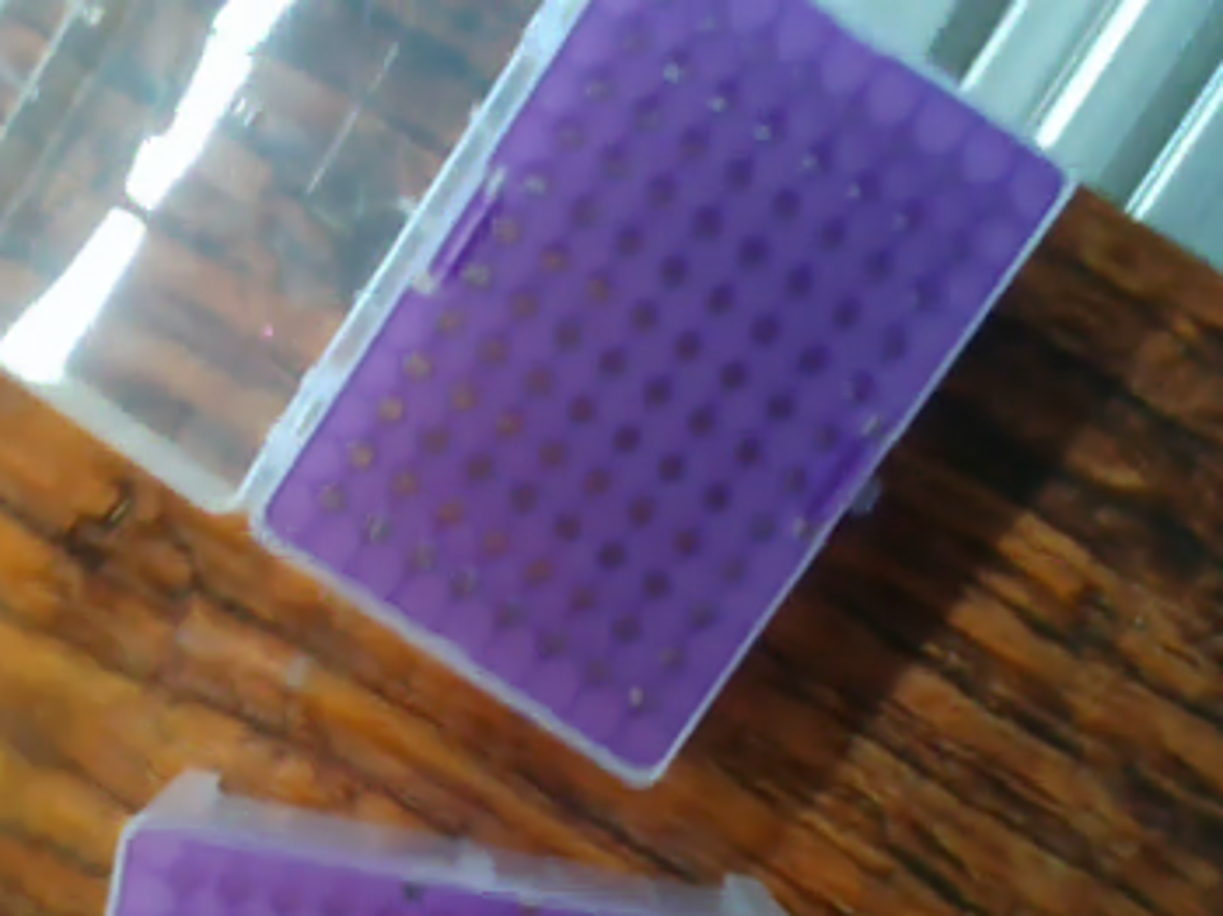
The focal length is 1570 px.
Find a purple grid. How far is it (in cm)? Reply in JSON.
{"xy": [623, 414], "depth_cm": 26.0}
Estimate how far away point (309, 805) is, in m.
0.316
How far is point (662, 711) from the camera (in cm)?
26.6
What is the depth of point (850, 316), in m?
0.256
